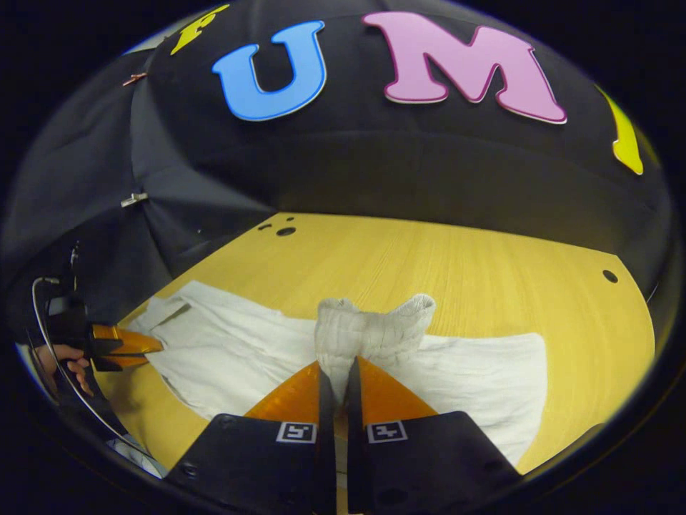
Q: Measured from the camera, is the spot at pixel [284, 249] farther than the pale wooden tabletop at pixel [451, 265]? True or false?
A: True.
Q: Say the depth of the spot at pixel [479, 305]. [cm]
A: It's about 27.8 cm away.
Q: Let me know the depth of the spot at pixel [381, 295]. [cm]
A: Approximately 33.4 cm.
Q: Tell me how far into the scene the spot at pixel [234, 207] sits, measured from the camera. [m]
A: I'd say 0.730 m.
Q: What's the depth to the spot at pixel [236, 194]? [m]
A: About 0.700 m from the camera.
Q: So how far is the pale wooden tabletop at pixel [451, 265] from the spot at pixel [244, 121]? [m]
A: I'd say 0.639 m.
